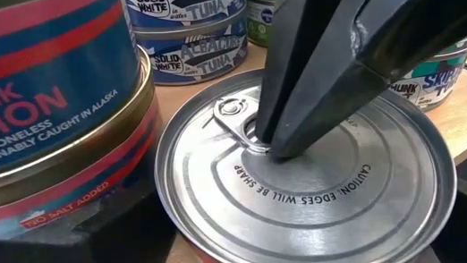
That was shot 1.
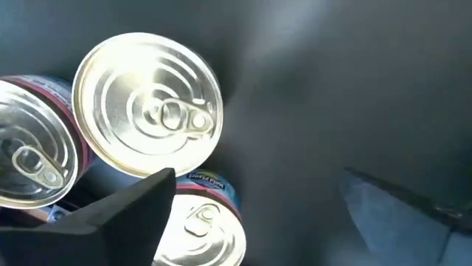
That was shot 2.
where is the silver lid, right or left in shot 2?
left
